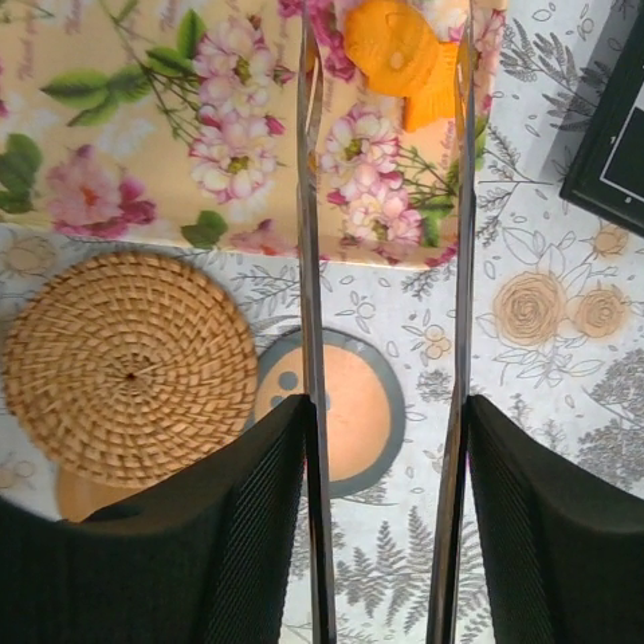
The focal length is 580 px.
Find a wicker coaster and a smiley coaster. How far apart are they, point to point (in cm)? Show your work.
Wicker coaster: at (128, 349), depth ≈ 25.4 cm
Smiley coaster: at (364, 392), depth ≈ 29.1 cm
Offset in the image plane ≈ 10.5 cm
Depth offset = 29.1 - 25.4 = 3.7 cm
Total distance = √(offset in the image plane² + depth offset²) = √(10.5² + 3.7²) = 11.1 cm
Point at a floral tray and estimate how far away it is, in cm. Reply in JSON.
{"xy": [120, 99], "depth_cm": 23.5}
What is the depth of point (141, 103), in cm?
23.7
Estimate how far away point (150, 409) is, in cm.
26.0
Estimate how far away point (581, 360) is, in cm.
31.3
